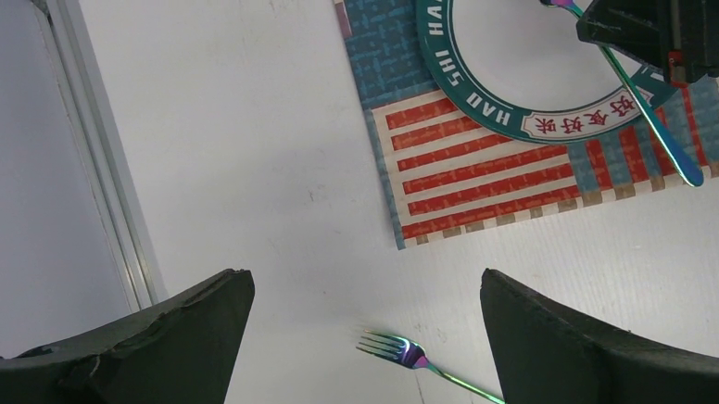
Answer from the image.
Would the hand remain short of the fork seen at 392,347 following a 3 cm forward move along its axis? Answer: Yes
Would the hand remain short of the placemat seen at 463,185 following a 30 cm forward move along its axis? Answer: No
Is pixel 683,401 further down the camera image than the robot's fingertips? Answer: Yes.
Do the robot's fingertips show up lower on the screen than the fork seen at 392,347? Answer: No.
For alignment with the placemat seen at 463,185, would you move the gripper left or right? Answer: Confirmed: right.
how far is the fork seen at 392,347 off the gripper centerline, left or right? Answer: Maybe 2.3 cm to the right.
